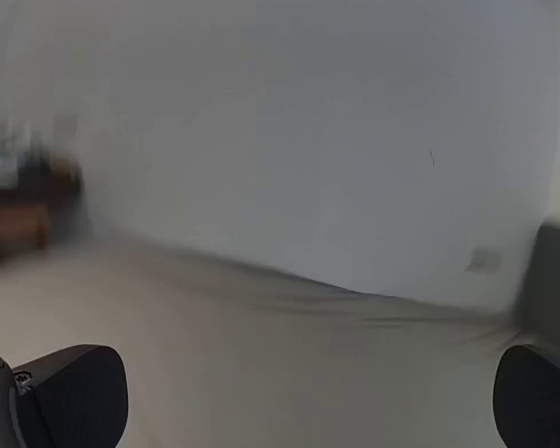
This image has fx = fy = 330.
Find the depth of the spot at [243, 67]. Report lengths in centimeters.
129.5 centimeters.
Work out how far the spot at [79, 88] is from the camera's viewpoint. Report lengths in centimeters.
138.8 centimeters.
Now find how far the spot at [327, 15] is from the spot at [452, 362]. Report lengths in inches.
59.9 inches.
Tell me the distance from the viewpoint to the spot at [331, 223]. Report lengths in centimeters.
139.5 centimeters.
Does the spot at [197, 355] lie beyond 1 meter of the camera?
No.
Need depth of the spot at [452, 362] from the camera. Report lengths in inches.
41.4 inches.
